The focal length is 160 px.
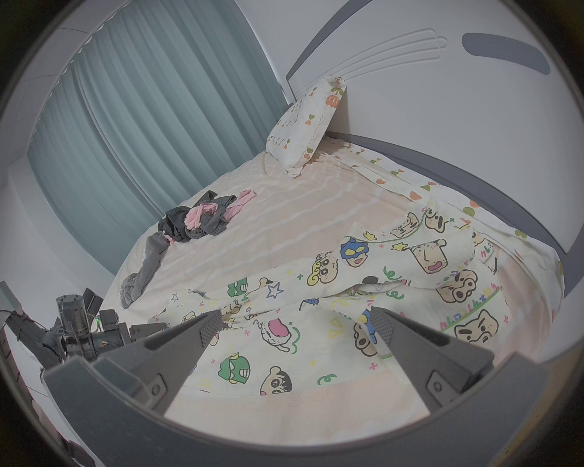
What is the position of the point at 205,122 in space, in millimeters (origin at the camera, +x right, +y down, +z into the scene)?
(-753, -968, 1091)

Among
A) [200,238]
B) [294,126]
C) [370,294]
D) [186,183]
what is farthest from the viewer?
[186,183]

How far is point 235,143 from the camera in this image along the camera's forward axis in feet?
4.21

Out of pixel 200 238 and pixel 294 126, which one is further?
pixel 294 126

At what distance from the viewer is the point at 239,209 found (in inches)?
20.93

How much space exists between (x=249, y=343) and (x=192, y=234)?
1.541ft

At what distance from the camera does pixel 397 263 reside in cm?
14.9

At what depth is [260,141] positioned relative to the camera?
1372 millimetres

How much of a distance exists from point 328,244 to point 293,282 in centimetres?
10.1

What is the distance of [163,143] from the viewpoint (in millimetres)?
1055

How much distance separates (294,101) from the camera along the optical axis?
96.7 centimetres

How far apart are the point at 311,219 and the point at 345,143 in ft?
1.56

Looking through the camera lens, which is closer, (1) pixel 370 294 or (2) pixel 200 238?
(1) pixel 370 294

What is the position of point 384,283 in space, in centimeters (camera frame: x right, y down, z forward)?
(10.3, 5.4, 15.4)

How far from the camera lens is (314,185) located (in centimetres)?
44.0

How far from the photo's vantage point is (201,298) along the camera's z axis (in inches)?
10.97

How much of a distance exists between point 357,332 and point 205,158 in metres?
1.64

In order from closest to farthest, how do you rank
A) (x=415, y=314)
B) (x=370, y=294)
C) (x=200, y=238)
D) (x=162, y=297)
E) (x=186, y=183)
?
1. (x=415, y=314)
2. (x=370, y=294)
3. (x=162, y=297)
4. (x=200, y=238)
5. (x=186, y=183)

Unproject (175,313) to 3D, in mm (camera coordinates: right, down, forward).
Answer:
(-230, 157, 250)

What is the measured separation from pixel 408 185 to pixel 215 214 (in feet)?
1.77

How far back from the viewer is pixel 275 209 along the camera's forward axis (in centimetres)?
42.7

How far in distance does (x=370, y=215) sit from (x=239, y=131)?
1.44 metres

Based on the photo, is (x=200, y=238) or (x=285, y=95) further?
(x=285, y=95)
